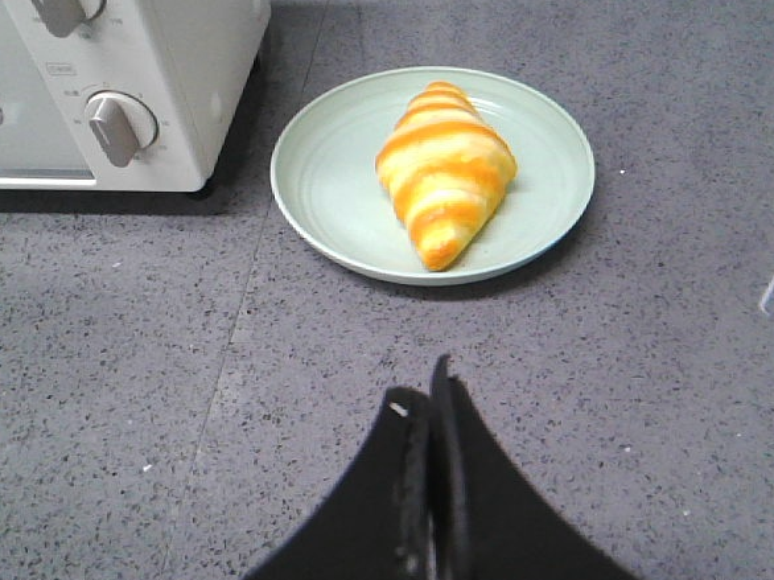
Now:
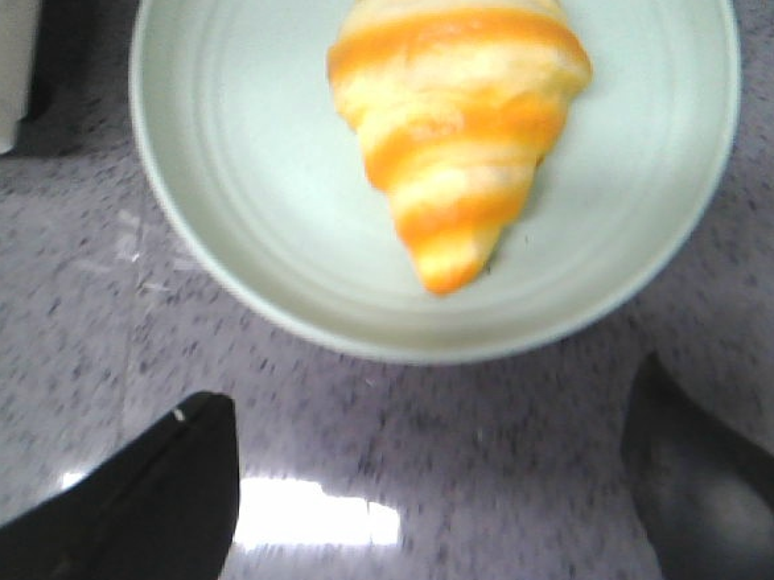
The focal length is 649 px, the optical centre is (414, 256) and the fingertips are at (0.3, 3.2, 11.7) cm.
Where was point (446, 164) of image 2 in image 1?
[438, 188]
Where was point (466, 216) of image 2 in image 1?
[448, 212]
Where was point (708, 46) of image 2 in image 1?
[580, 165]
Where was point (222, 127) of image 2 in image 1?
[311, 201]
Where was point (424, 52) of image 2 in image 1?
[427, 138]
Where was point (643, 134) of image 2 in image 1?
[551, 206]
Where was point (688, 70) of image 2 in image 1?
[571, 173]
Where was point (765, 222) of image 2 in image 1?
[626, 249]
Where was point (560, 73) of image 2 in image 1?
[497, 153]
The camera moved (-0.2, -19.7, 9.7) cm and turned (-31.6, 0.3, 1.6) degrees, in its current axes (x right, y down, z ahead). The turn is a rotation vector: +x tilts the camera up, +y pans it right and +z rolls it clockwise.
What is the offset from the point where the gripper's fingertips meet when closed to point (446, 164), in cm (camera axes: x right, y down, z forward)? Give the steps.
Same point in image 1: (438, 188)
Lens distortion: small
Without the rotation = (438, 188) rotated by (31.6, -0.3, -1.6) degrees = (432, -244)
Shift in y = -244 − 164 = -408 px
Pixels from centre = -244 − 256 = -500 px
Depth = (focal length × move down − pixels from centre × move ahead) / shift = (649 × (-19.7) − (-500) × 9.7) / (-408) = (-12785.3 − (-4850)) / (-408) = -7935.3 / (-408) = 19.4 cm
Right of the camera = (x − centre x) × depth / focal length = (446 − 414) × 19.4 / 649 = 1.0 cm
Down from the camera = (y − centre y) × depth / focal length = (164 − 256) × 19.4 / 649 = -2.8 cm
Offset = (right, down, depth) − fingertips = (1.0, -2.8, 19.4) − (0.3, 3.2, 11.7) = (0.7, -6.0, 7.7) cm
Between the fingers? no
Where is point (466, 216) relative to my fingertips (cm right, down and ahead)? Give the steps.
Same point in image 1: (448, 212)
Lens distortion: small
Without the rotation = (448, 212) rotated by (31.6, -0.3, -1.6) degrees = (444, -208)
Shift in y = -208 − 216 = -424 px
Pixels from centre = -208 − 256 = -464 px
Depth = (focal length × move down − pixels from centre × move ahead) / shift = (649 × (-19.7) − (-464) × 9.7) / (-424) = (-12785.3 − (-4500.8)) / (-424) = -8284.5 / (-424) = 19.5 cm
Right of the camera = (x − centre x) × depth / focal length = (466 − 414) × 19.5 / 649 = 1.6 cm
Down from the camera = (y − centre y) × depth / focal length = (216 − 256) × 19.5 / 649 = -1.2 cm
Offset = (right, down, depth) − fingertips = (1.6, -1.2, 19.5) − (0.3, 3.2, 11.7) = (1.3, -4.4, 7.8) cm
Between the fingers? no
